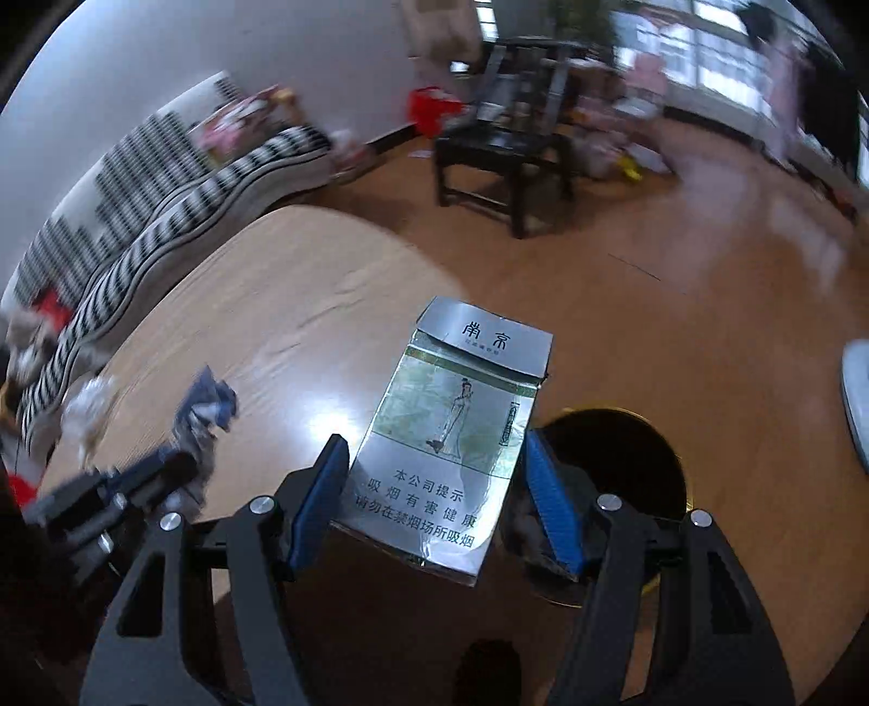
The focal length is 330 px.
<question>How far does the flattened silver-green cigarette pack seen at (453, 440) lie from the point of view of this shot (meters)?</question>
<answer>I'd estimate 0.118 meters.</answer>
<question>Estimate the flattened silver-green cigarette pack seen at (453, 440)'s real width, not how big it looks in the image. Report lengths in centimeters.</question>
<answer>That'd be about 5.6 centimeters.</answer>
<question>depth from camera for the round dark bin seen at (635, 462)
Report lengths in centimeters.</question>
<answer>It's about 38.1 centimeters away.</answer>
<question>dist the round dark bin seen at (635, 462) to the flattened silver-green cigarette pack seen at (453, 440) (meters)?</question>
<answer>It's about 0.391 meters.</answer>
